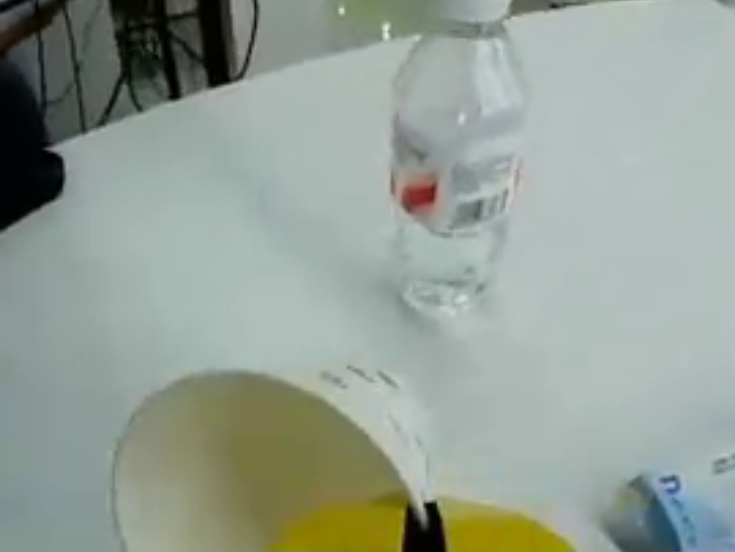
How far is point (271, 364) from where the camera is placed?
0.29 meters

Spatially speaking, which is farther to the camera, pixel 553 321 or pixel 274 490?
pixel 553 321

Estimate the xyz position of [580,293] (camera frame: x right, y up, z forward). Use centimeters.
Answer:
(12.2, -1.1, 31.7)

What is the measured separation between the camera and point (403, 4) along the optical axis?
9.868ft

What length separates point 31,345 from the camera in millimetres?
291

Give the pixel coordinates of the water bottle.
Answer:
[454, 173]

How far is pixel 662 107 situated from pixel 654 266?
0.806 ft

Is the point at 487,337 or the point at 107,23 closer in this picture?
the point at 487,337

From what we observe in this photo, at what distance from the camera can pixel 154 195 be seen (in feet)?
1.28

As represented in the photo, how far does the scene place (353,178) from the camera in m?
0.40

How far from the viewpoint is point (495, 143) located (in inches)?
9.25

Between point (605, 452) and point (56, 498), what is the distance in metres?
0.26

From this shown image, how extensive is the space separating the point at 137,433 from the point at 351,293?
0.687 ft

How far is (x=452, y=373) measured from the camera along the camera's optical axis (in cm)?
28.1

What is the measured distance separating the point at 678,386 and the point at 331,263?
0.677 feet

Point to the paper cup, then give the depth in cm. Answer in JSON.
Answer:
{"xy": [255, 485], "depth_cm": 12.1}

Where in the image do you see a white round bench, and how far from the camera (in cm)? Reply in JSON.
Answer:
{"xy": [222, 260], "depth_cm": 34.1}

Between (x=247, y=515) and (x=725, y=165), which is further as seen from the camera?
(x=725, y=165)

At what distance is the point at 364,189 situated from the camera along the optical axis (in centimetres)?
39.0

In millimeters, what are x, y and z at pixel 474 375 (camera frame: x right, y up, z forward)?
(52, -49, 278)
